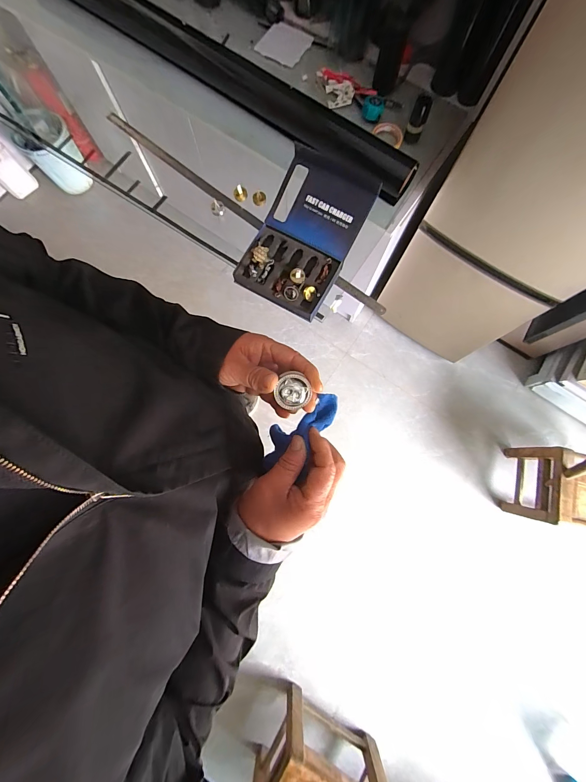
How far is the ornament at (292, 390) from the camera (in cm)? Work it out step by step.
Edge pixels: (293, 371), (293, 413)
True span ≈ 4.4 cm
Span in the image = 413 − 371 = 42 px
Focal length ≈ 300 px
Distance from the camera = focal length × true span ÷ span in the image = 300 × 4.4 ÷ 42 = 31.4 cm
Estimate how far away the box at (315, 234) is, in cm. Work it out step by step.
Edge pixels: (343, 164), (272, 302)
True span ≈ 41.1 cm
Span in the image = √((343 − 272)² + (302 − 164)²) = 155 px
Distance from the camera = focal length × true span ÷ span in the image = 300 × 41.1 ÷ 155 = 79.5 cm
